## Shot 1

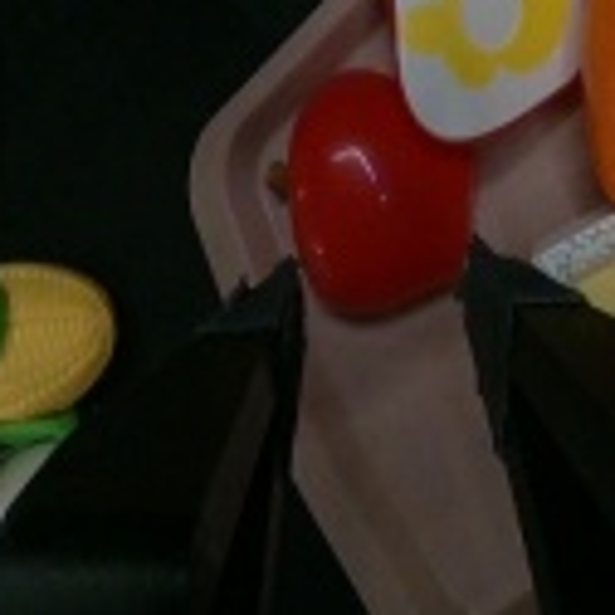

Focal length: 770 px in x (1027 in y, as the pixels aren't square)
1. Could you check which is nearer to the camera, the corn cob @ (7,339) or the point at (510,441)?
The point at (510,441)
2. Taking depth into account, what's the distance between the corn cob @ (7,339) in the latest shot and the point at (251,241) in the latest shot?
7.3 cm
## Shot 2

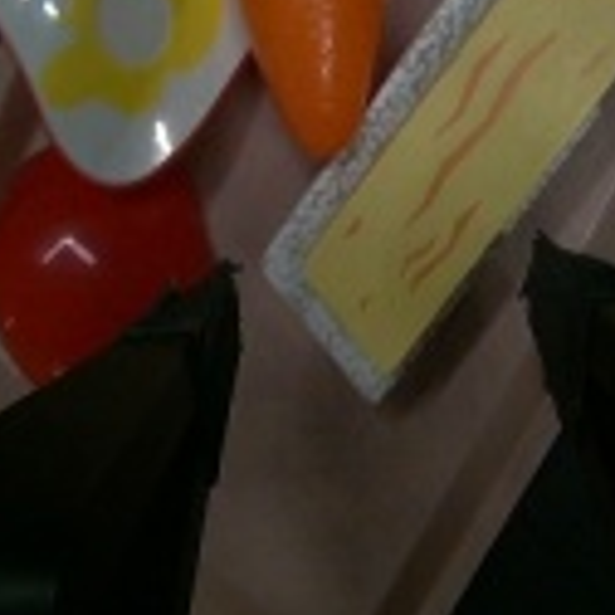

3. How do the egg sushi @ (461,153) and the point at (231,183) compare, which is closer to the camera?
The egg sushi @ (461,153)
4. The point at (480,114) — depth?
14.3 cm
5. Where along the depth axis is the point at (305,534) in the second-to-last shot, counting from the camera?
23.7 cm
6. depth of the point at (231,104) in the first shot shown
22.1 cm
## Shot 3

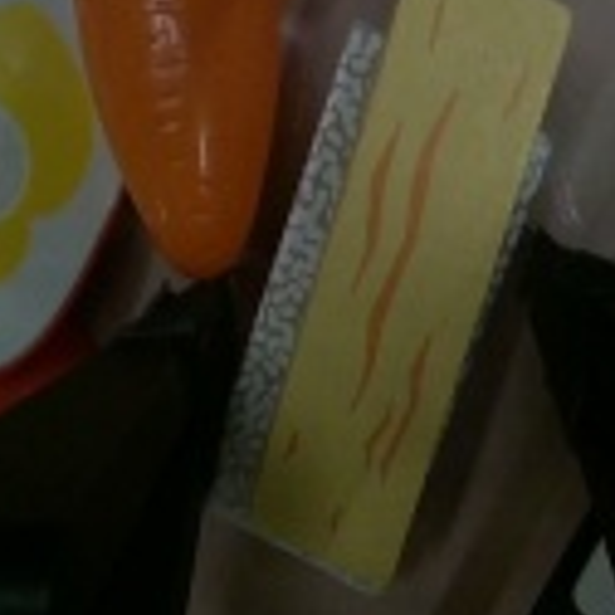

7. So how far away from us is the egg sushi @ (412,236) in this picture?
11.8 cm
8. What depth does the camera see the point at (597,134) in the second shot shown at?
17.4 cm
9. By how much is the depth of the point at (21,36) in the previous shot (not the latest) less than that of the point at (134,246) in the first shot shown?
9.1 cm
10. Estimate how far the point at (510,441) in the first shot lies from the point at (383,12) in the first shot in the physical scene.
11.5 cm
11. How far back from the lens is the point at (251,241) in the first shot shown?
22.7 cm
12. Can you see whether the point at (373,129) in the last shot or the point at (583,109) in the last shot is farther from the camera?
The point at (583,109) in the last shot
